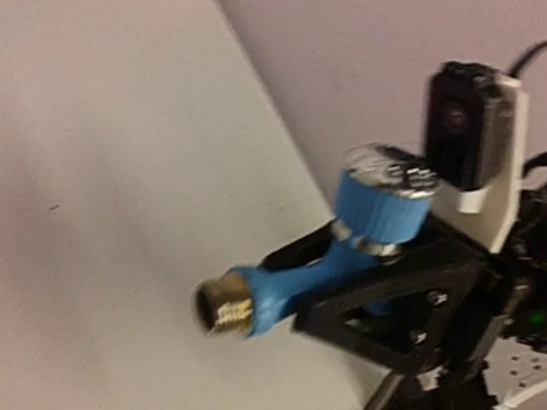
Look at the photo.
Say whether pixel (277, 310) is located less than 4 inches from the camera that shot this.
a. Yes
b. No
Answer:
b
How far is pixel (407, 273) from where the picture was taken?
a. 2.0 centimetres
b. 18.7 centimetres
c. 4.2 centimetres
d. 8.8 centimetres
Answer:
b
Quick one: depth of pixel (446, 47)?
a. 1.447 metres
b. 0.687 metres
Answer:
b
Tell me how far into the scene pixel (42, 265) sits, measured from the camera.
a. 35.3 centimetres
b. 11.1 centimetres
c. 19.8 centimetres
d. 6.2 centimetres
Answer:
a
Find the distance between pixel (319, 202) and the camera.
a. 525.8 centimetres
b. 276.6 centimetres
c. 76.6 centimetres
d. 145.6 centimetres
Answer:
c
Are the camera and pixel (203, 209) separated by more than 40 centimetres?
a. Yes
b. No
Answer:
a
